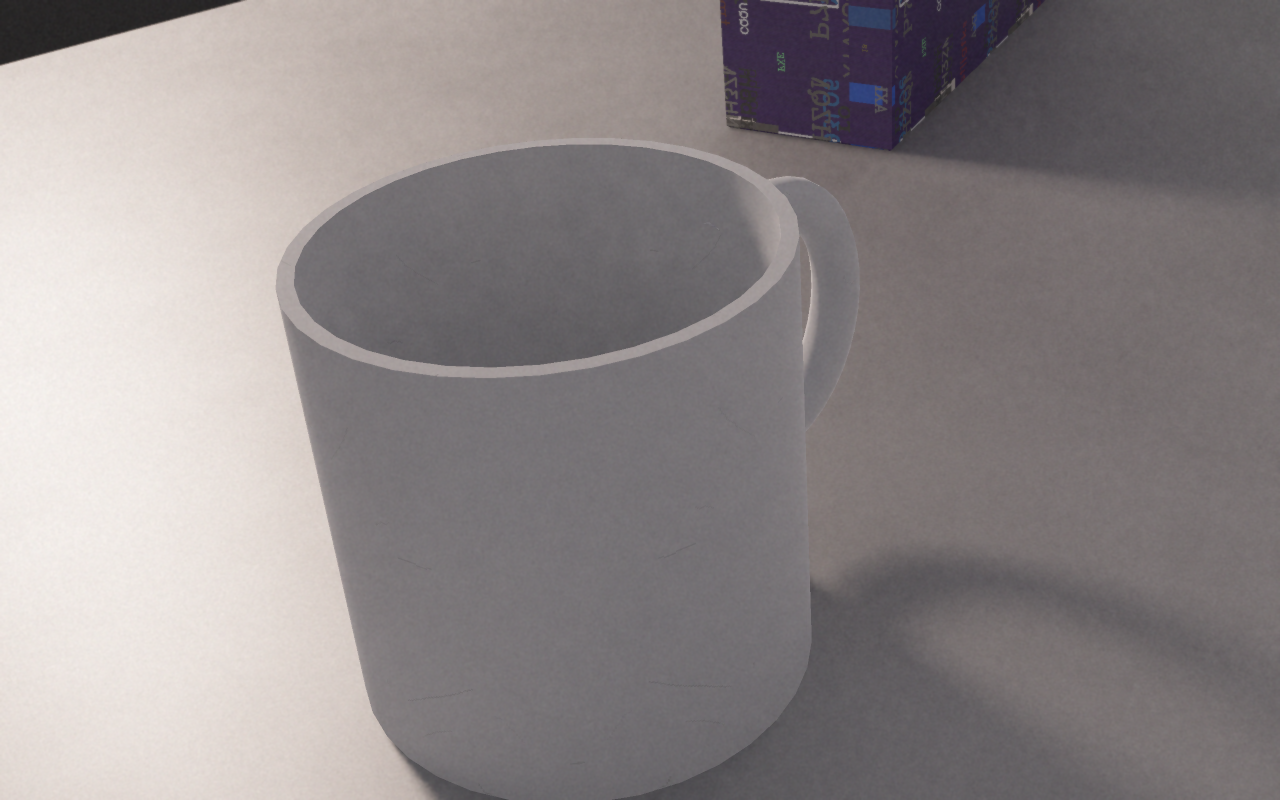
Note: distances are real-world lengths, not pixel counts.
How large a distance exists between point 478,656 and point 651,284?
0.288 feet

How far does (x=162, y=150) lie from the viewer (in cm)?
55.0

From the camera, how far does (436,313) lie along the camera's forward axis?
314 mm

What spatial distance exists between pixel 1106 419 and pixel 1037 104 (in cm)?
18.8

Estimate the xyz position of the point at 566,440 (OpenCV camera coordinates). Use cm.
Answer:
(-1.1, 0.6, 24.0)

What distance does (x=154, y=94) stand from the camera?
0.60m

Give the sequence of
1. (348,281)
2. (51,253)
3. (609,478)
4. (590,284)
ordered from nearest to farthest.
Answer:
(609,478), (348,281), (590,284), (51,253)

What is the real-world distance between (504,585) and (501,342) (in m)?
0.08

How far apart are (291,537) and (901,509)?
0.13 m

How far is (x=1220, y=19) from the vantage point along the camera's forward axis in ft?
1.89

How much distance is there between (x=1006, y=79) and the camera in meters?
0.54

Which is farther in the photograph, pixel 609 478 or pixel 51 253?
pixel 51 253

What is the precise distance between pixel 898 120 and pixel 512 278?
0.22 m

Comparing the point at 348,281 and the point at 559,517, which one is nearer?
the point at 559,517

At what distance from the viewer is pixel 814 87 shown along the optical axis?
503mm

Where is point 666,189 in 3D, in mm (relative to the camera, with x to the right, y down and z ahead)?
(5, -40, 303)

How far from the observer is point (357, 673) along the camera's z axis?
1.026ft

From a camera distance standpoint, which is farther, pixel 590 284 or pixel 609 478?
pixel 590 284

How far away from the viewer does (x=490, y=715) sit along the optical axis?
27.1 cm

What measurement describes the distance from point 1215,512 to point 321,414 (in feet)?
0.62

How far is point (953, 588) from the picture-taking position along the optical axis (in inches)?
12.60

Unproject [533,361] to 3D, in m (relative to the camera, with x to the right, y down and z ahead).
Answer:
(-0.022, -0.008, 0.329)

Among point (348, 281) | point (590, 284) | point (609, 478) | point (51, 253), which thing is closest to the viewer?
point (609, 478)
